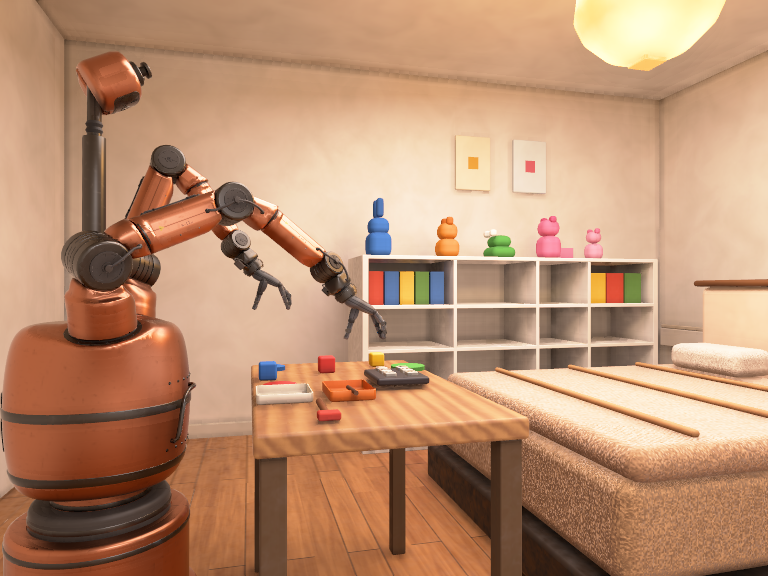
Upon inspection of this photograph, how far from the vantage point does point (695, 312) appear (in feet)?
14.212

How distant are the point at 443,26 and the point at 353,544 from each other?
3.004 meters

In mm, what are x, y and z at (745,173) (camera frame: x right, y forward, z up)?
(2634, 3896, 834)

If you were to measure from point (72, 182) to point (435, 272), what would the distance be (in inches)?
98.29

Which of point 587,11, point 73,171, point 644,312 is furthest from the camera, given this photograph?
point 644,312

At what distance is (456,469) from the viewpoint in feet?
8.388

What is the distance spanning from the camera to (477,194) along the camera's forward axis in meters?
4.289

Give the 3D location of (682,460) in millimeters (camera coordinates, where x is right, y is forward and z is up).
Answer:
(855, 1533, -494)

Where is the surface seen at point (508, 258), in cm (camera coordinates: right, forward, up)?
(83.5, 358.7, 19.8)

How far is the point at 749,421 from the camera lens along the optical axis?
1836 millimetres

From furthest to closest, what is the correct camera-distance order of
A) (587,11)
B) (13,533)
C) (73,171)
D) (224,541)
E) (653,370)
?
(73,171) > (653,370) > (224,541) > (587,11) > (13,533)

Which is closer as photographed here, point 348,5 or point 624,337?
point 348,5

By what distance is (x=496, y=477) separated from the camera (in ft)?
3.949

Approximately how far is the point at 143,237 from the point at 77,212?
9.504ft

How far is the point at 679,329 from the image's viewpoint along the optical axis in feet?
14.526

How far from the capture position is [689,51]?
12.300 feet

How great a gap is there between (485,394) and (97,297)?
176.0 centimetres

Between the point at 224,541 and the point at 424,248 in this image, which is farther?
the point at 424,248

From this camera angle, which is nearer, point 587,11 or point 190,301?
point 587,11

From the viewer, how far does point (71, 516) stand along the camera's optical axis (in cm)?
116.3

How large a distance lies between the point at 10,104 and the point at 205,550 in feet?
7.931

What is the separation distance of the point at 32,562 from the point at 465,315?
3.229 meters

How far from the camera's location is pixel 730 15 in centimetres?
325.6
